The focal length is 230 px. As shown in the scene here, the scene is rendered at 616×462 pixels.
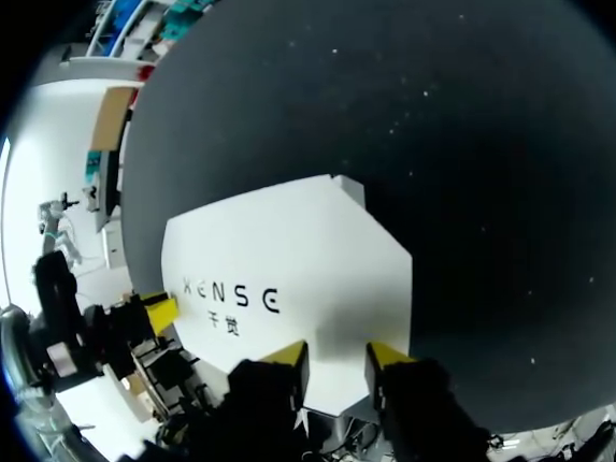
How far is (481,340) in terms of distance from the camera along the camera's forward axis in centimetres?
10.2

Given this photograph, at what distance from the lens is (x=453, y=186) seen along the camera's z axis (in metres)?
0.11

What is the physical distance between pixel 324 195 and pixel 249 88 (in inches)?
6.55

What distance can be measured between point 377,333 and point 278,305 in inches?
2.36

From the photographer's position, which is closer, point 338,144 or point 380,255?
point 380,255

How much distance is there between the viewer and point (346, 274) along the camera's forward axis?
10.7 centimetres

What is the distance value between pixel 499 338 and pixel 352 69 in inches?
8.62

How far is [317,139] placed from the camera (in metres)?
0.16

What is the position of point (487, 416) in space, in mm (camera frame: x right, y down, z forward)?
(145, 151, 91)

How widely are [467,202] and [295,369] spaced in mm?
126

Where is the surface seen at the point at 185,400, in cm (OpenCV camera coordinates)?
(-158.3, 194.0, 184.1)

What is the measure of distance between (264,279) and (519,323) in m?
0.17

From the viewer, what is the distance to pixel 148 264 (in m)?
0.38

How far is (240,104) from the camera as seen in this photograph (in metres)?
0.20

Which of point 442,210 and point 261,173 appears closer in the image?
point 442,210

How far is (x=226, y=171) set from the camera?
212 mm

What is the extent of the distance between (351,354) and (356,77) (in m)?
0.18

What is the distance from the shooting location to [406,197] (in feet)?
0.41

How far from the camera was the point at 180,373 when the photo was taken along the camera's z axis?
201.3 centimetres

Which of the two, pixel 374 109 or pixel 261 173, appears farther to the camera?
pixel 261 173

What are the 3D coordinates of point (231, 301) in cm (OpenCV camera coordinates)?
(-5.6, 4.9, 15.1)
